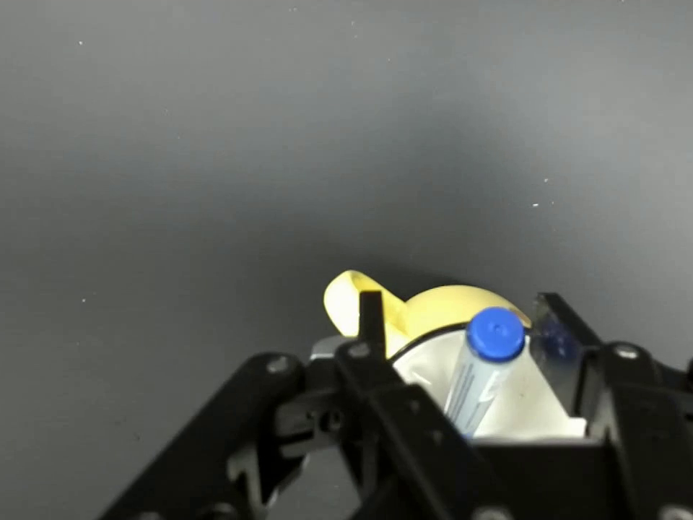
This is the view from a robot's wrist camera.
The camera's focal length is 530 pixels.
- Camera distance of the marker seen at (478, 375), in centimeters? Tell me briefly.
- The camera is 17.2 centimetres from the marker seen at (478, 375).
- Checking: how far is the spot at pixel (73, 151) from my camera right now, in centimeters? Tell me briefly.
- Roughly 27.8 centimetres.
- How far is the spot at pixel (595, 214) from where the picture was taken, in centimeters? Tell me briefly.
- Roughly 25.8 centimetres.
- What is the distance between the camera and the spot at pixel (165, 454), in centimeters? Tell me briefly.
- That's 9.2 centimetres.
